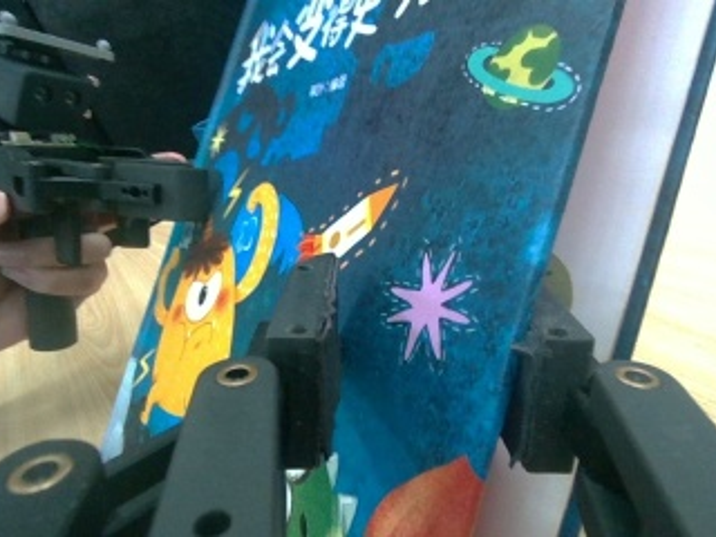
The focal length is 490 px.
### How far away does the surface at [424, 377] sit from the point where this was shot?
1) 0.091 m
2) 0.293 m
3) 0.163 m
1

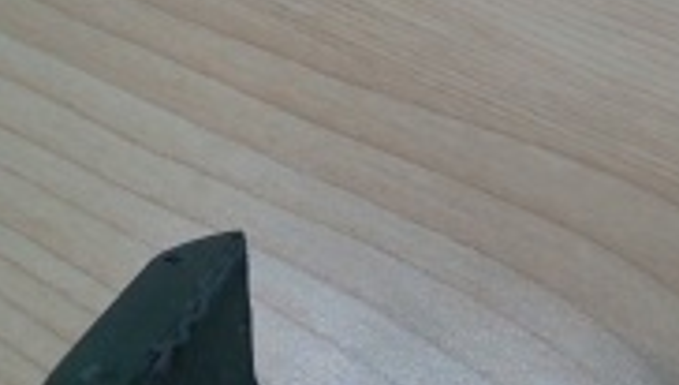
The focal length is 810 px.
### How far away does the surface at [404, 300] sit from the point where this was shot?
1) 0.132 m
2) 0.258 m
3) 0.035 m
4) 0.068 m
1

